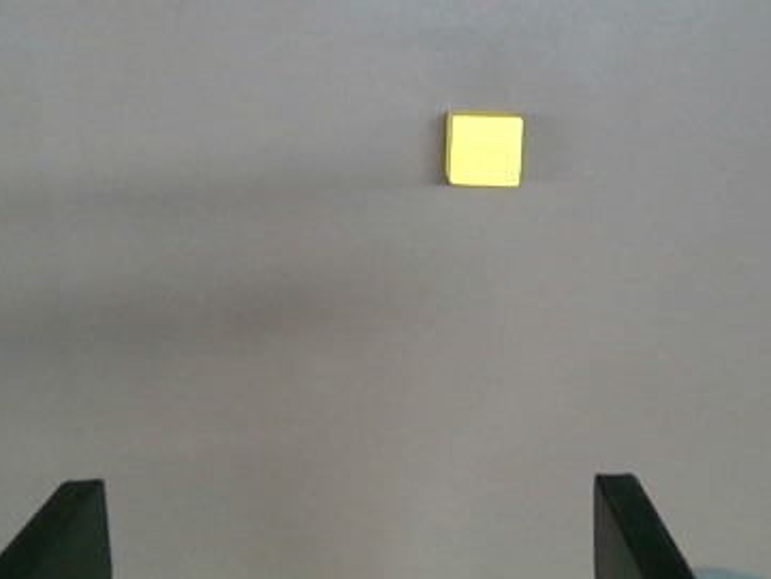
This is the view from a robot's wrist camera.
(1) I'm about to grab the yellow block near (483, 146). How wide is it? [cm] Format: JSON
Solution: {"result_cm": 5.3}
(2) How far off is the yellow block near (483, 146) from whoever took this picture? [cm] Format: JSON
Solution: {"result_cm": 58.7}
